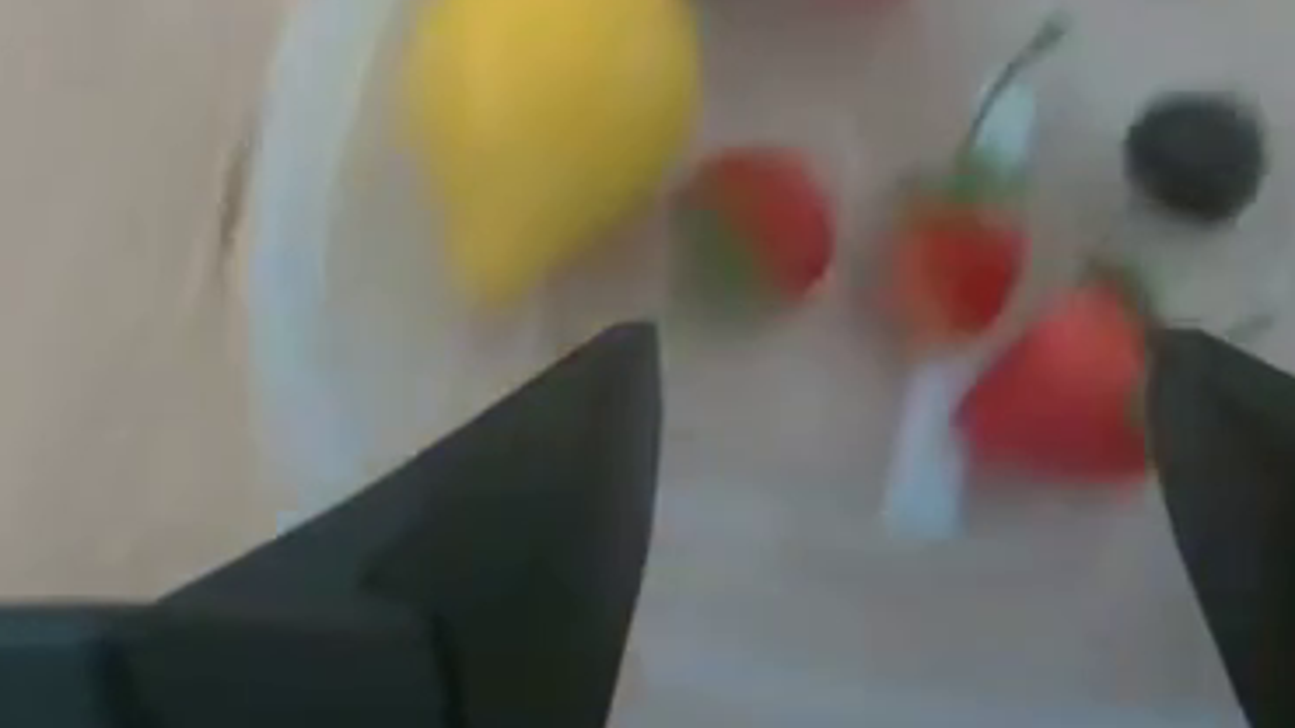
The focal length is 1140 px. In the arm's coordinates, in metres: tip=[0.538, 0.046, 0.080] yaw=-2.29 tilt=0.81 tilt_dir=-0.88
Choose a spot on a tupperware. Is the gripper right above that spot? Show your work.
Tupperware: pixel (337, 113)
Where the gripper would land: (777, 553)
Gap right in the image: about -0.081 m
Gap up in the image: about 0.071 m
Image right, in the arm's axes = (cos(yaw), sin(yaw)) = (cos(-2.29), sin(-2.29)) = (-0.659, -0.752)
Image up, in the arm's axes = (-sin(yaw), cos(yaw)) = (0.752, -0.659)
Move = gap right * image right + gap up * image up = -0.081 * (-0.659, -0.752) + 0.071 * (0.752, -0.659) = (0.107, 0.014) m
Goal = tip + move = (0.538, 0.046) + (0.107, 0.014) = (0.645, 0.060) m
Length of the move = sqrt(0.107^2 + 0.014^2) = 0.108 m
Lined up (within 0.02 m)? 0.108 >= 0.02, so no
